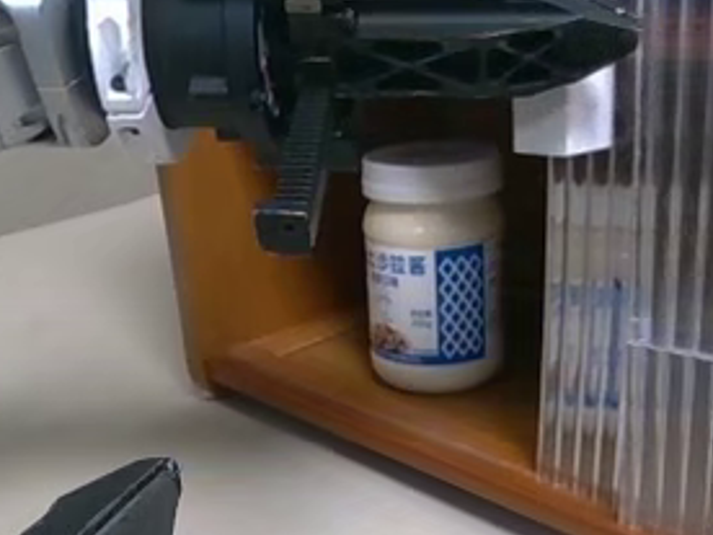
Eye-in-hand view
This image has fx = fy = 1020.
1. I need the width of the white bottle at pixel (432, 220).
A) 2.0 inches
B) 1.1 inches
A) 2.0 inches
